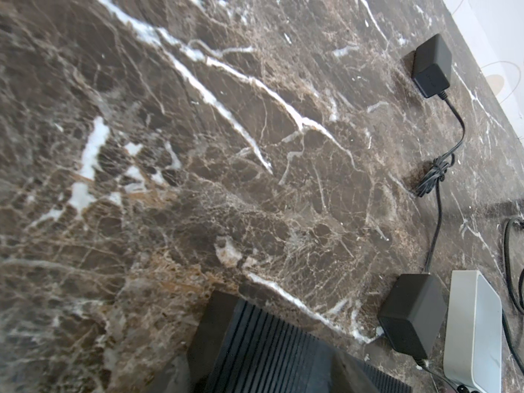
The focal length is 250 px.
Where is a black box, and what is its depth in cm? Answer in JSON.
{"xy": [413, 310], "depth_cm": 17.8}
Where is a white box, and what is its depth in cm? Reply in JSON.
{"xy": [473, 341], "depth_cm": 23.0}
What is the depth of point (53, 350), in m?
0.090
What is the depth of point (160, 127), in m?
0.122
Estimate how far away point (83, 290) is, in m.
0.097
